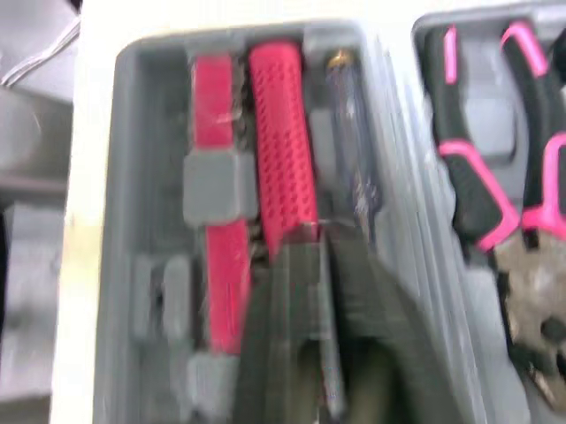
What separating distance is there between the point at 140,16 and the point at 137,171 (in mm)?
92

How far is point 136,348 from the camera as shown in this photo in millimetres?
131

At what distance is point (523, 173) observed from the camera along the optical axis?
13.5 cm

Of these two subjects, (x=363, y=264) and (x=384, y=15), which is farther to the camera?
(x=384, y=15)

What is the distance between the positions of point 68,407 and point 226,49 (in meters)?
0.162

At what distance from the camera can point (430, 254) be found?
0.126 m

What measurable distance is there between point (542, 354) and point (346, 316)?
0.101m

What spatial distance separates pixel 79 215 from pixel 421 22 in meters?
0.174

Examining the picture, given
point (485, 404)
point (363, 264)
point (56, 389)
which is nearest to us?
point (363, 264)

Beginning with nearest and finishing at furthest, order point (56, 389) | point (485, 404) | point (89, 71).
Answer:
point (485, 404) < point (56, 389) < point (89, 71)

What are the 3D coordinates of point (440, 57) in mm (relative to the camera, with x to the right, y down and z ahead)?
(66, -65, 147)

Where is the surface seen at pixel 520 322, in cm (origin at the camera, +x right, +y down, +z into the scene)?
(8.3, 3.9, 12.1)

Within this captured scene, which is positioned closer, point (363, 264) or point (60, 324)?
point (363, 264)

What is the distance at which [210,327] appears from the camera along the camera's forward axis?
0.415 ft

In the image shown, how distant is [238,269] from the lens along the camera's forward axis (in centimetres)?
12.9

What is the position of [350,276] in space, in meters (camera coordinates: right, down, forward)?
(0.013, 0.013, 0.067)

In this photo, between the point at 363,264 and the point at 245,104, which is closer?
the point at 363,264

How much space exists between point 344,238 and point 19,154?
0.278m

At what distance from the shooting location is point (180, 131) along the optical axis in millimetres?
153

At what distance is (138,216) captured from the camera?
0.142 meters

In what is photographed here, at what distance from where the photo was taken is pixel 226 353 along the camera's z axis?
0.406 feet

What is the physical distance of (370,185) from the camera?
140mm

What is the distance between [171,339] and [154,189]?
0.061m
